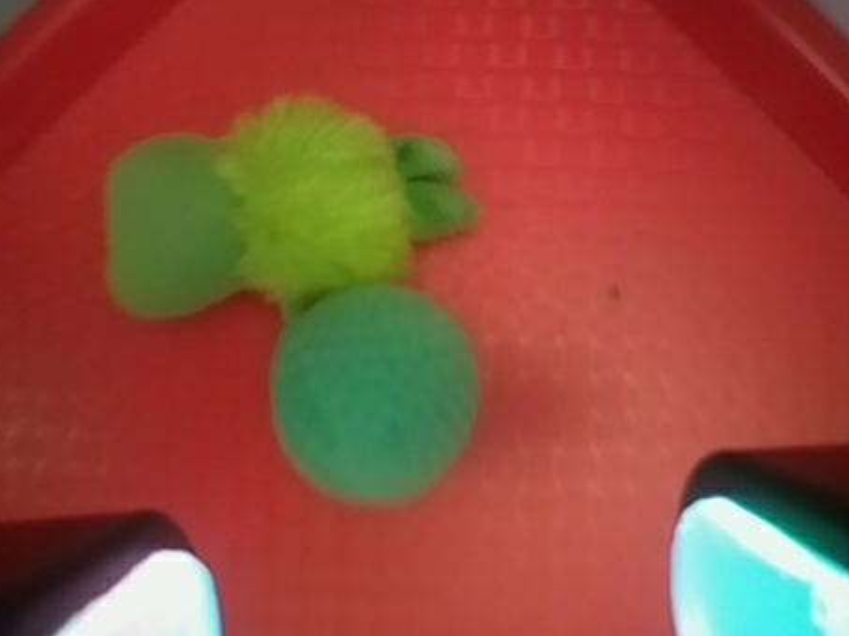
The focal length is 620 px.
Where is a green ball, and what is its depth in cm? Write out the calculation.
Location: (373, 369)
Edge pixels: (375, 287), (375, 503)
Size in the image = 503 − 287 = 216 px
Real size ≈ 3.8 cm
Depth = focal length × real size ÷ size in the image = 620 × 3.8 ÷ 216 = 10.9 cm
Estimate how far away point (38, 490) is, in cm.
13.8
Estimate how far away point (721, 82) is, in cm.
14.7
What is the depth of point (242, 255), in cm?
11.5
